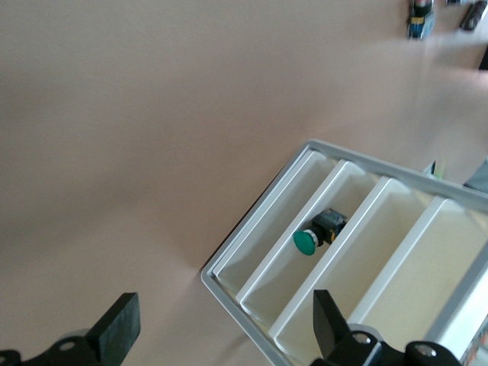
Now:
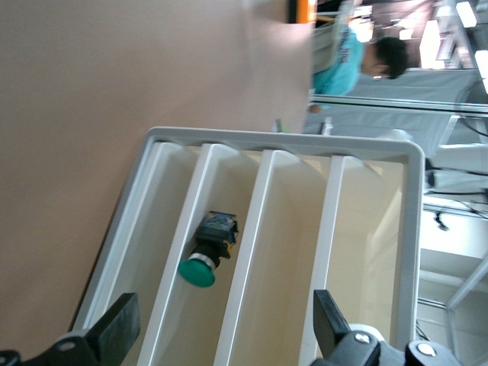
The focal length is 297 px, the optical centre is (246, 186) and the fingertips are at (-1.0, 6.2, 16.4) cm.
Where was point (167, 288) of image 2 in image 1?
[280, 245]
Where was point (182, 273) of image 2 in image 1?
[295, 238]
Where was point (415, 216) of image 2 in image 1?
[479, 269]
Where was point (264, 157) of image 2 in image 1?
[380, 181]
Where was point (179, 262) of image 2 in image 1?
[295, 231]
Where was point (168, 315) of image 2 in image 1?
[275, 263]
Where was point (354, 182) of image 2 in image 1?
[448, 222]
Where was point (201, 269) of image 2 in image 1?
[308, 241]
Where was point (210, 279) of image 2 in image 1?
[311, 251]
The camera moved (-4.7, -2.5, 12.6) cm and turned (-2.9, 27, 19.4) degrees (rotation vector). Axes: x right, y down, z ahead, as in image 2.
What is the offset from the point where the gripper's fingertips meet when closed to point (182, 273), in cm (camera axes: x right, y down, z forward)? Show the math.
Match in image 1: (295, 238)
Lens distortion: small
Corrected for the turn = (295, 238) rotated by (2.9, -27, -19.4) degrees = (167, 228)
Disparity in y = 228 - 273 = -45 px
Pixels from centre = 228 - 186 = 42 px
Depth = (focal length * move down - pixels from centre * move ahead) / disparity = (297 * (-2.5) - 42 * 12.6) / (-45) = (-742.5 - 529.2) / (-45) = -1271.7 / (-45) = 28.3 cm
Right of the camera = (x - centre x) * depth / focal length = (182 - 246) * 28.3 / 297 = -6.1 cm
Down from the camera = (y - centre y) * depth / focal length = (273 - 186) * 28.3 / 297 = 8.3 cm
Offset = (right, down, depth) - fingertips = (-6.1, 8.3, 28.3) - (-1.0, 6.2, 16.4) = (-5.1, 2.1, 11.9) cm
Would closing now pinch that exact spot? no
